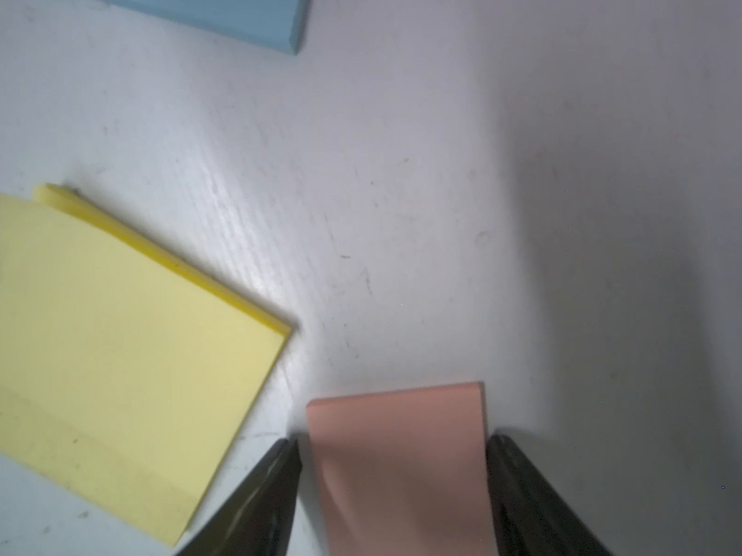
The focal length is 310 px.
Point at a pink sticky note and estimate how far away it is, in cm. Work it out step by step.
Position in the image: (397, 445)
Edge pixels: (319, 485), (486, 469)
Apparent span = √((486 − 319)² + (485 − 469)²) = 168 px
Actual span ≈ 4.2 cm
Depth = focal length × actual span / apparent span = 310 × 4.2 / 168 = 7.8 cm
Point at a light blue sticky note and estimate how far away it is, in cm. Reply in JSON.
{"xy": [264, 22], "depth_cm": 6.8}
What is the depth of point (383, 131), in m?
0.072
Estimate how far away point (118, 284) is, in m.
0.074
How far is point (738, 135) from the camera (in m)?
0.069
